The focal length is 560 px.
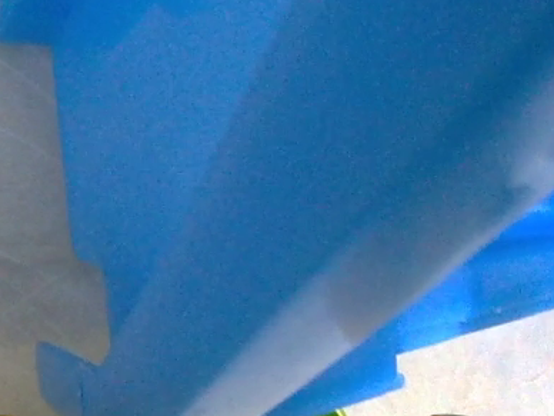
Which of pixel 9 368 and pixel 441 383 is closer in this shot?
pixel 9 368

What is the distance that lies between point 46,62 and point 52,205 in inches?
1.06

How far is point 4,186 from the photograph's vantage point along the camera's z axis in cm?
9.8

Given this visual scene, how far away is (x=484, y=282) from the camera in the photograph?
0.278ft

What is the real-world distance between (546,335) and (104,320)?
5.84 inches

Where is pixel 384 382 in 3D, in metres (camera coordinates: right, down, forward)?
(0.013, 0.022, 0.071)

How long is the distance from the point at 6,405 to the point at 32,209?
3.6cm

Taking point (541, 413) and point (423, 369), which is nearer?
point (423, 369)

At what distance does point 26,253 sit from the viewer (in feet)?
0.324

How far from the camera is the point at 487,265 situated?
8.6cm

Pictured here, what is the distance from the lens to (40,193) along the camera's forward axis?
0.332 ft

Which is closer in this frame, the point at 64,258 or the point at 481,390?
the point at 64,258

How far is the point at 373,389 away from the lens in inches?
2.74

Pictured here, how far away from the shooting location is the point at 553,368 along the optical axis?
0.192 m

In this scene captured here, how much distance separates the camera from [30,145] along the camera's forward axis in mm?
101

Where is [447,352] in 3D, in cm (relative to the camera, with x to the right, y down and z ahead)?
(4.8, 4.1, 16.2)

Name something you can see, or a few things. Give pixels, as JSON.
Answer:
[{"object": "tray", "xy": [240, 146]}]

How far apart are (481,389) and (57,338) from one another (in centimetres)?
12.6
